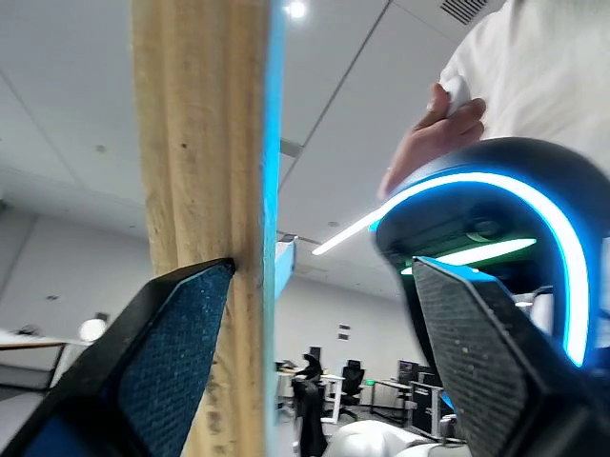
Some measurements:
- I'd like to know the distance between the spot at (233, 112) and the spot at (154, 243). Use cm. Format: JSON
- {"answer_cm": 5.4}
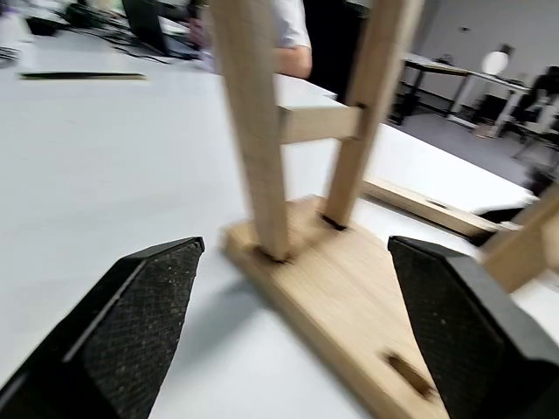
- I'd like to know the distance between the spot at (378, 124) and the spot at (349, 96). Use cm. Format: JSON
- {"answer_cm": 3.4}
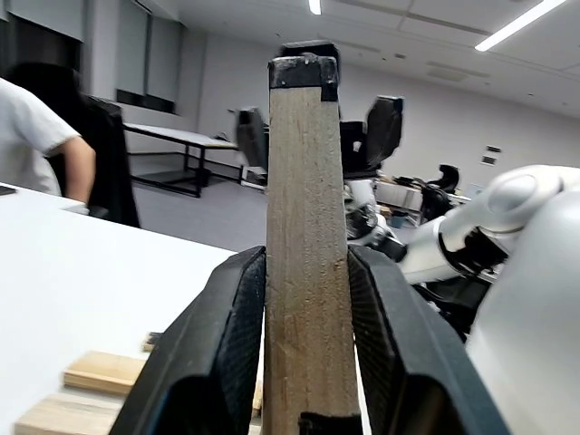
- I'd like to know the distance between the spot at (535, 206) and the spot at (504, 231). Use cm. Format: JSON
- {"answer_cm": 3.7}
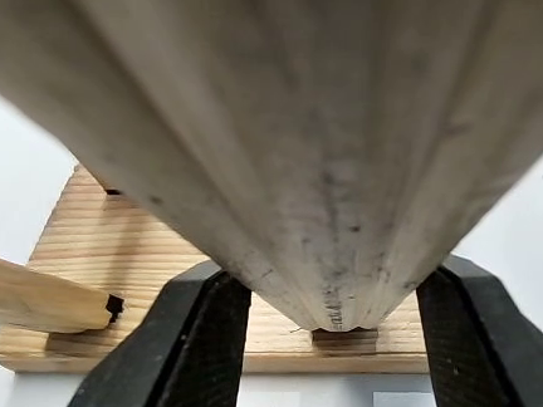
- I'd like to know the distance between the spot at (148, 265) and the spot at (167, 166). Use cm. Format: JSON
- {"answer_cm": 17.4}
